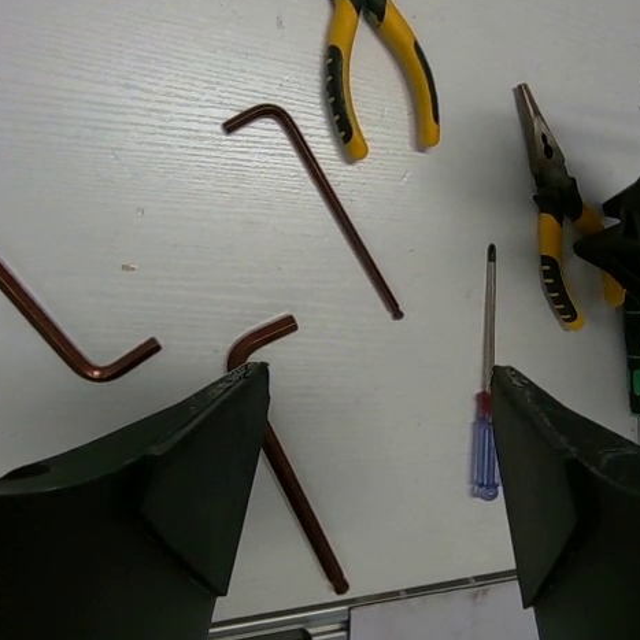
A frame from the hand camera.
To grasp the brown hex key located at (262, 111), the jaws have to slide left.
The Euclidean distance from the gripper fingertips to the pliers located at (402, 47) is 22.7 cm.
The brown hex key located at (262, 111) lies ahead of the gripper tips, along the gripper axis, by 18.6 cm.
